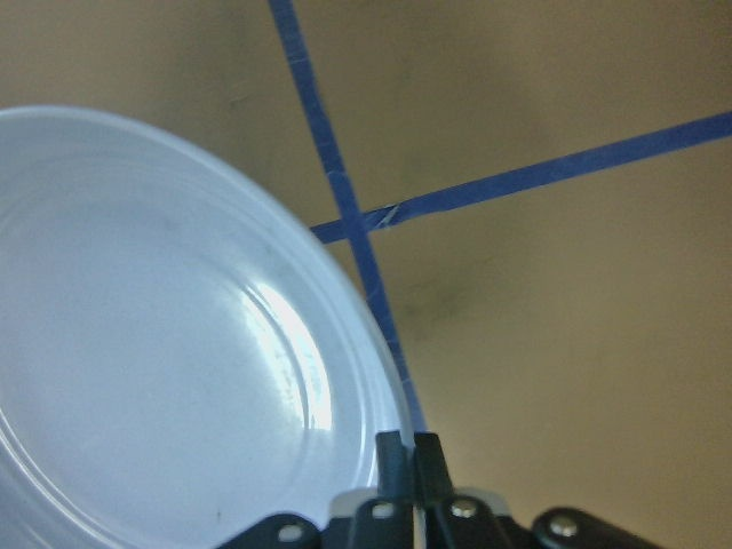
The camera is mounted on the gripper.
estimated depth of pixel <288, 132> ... 24.5 cm
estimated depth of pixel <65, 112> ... 15.2 cm
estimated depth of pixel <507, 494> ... 27.8 cm
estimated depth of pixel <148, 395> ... 18.8 cm
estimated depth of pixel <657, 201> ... 22.9 cm
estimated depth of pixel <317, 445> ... 18.3 cm
